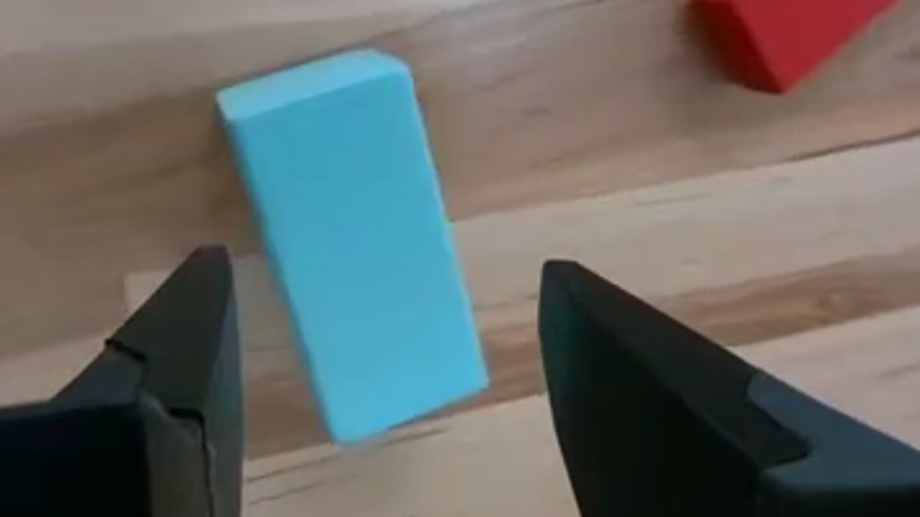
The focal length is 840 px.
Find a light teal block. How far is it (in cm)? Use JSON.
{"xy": [324, 120], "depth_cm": 12.6}
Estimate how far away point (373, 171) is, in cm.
12.9
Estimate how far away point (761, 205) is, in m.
0.19
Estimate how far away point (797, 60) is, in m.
0.17
